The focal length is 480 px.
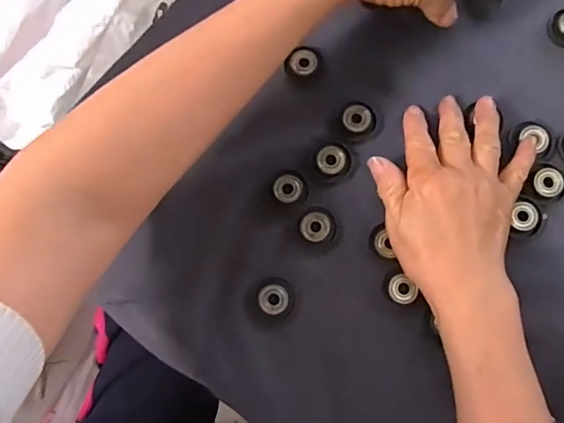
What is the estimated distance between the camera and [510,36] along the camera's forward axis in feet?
1.26

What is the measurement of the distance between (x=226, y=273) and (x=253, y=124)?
0.378ft

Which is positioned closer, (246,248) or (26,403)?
(246,248)

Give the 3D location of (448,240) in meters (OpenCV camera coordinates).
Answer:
(0.108, 0.019, 0.308)

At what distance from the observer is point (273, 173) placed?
0.36 meters

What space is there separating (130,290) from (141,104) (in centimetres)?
15.3

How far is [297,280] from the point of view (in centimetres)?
35.3

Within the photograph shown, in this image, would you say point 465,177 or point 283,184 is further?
point 283,184

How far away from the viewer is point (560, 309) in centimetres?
36.1

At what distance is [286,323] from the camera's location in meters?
0.35

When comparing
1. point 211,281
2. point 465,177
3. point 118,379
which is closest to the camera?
point 465,177

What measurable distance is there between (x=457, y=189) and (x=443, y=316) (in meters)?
0.08

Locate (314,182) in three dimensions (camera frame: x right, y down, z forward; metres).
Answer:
(0.025, -0.022, 0.361)

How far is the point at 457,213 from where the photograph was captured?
12.23 inches

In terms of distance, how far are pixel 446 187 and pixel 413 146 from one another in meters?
0.04

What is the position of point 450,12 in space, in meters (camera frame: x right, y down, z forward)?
(0.126, -0.149, 0.355)

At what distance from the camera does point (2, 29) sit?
47.9 cm

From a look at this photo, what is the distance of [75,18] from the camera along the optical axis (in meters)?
0.31

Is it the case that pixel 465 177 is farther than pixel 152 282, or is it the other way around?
pixel 152 282

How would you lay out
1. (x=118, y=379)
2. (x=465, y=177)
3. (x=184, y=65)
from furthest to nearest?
(x=118, y=379) > (x=465, y=177) > (x=184, y=65)

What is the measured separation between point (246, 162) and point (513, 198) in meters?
0.19

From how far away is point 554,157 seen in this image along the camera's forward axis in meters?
0.37

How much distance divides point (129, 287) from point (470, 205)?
247 mm
